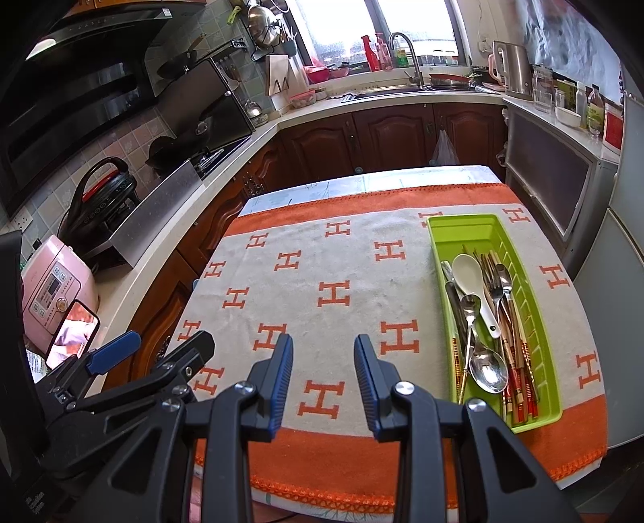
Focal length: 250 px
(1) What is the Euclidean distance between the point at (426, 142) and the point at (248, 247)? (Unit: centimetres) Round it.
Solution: 95 cm
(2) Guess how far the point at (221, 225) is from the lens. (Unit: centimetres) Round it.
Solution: 68 cm
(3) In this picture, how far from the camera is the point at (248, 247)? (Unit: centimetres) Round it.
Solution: 50 cm
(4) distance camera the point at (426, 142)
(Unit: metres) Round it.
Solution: 0.94 m
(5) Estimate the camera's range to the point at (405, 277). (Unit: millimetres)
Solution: 336 mm
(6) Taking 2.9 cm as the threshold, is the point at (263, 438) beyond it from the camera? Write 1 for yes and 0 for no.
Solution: 1
